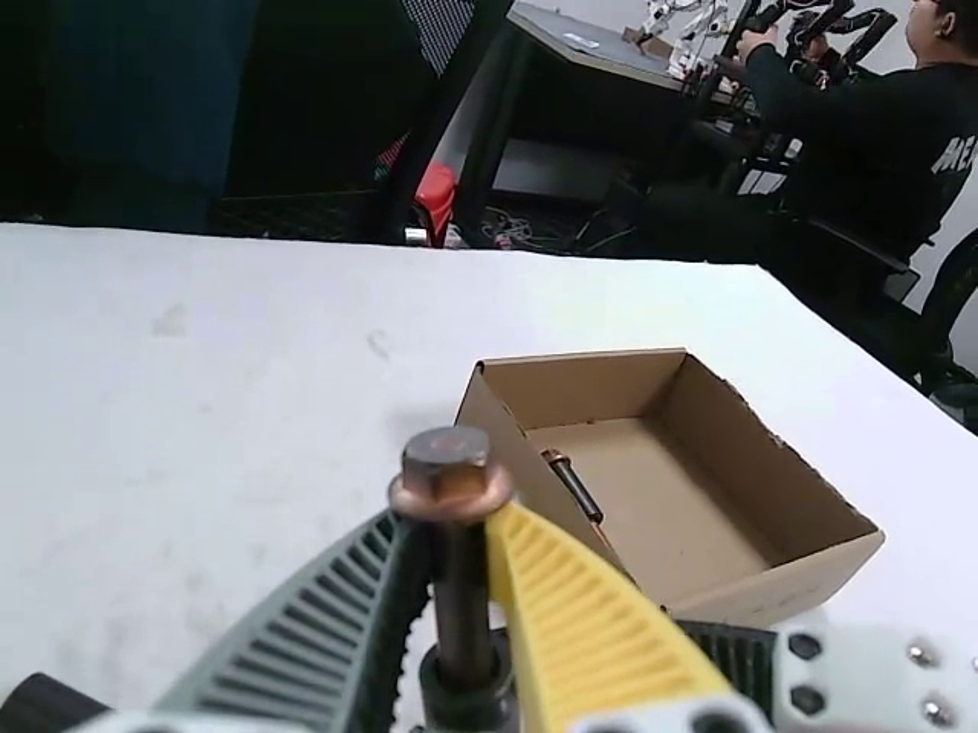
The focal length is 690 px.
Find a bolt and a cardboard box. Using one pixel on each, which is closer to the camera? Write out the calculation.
Bolt: at (806, 698), depth: about 11.1 cm
Cardboard box: at (731, 533), depth: about 36.0 cm
Compare the depths: 11.1 < 36.0
Closer to the camera: bolt
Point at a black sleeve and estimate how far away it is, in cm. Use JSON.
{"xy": [853, 113], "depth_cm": 140.6}
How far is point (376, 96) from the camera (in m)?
0.61
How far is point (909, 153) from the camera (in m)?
1.37
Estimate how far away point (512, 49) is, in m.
1.98
